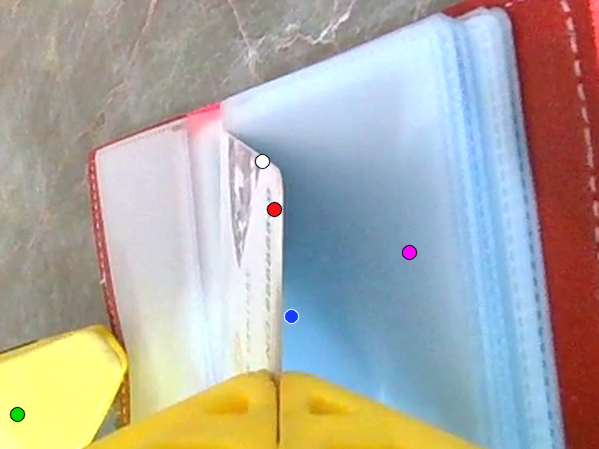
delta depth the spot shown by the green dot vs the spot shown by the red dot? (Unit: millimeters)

around 51 millimetres

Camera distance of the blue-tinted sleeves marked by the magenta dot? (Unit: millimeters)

around 97 millimetres

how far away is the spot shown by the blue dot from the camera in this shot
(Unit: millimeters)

around 121 millimetres

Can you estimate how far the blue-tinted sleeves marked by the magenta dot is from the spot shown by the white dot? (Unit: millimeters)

around 31 millimetres

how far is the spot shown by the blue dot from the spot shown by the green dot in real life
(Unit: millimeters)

around 82 millimetres

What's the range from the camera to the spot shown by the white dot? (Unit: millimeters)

around 112 millimetres

